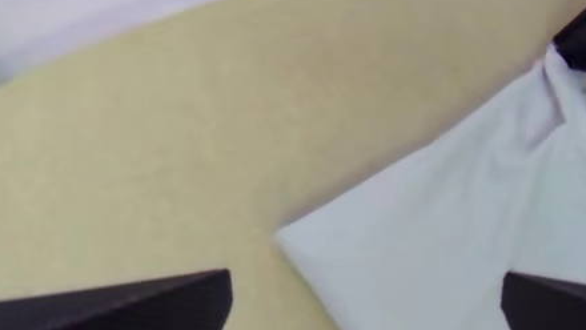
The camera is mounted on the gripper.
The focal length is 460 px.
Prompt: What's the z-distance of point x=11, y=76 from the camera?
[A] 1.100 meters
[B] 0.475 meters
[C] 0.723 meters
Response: [B] 0.475 meters

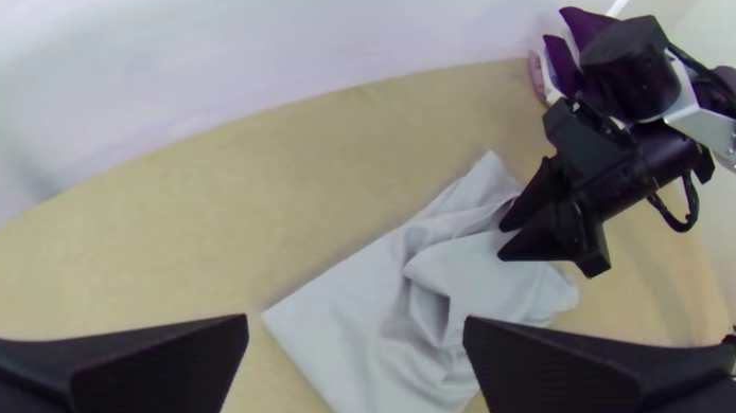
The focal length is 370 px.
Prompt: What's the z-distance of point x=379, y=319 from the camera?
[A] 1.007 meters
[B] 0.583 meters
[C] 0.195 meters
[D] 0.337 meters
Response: [D] 0.337 meters

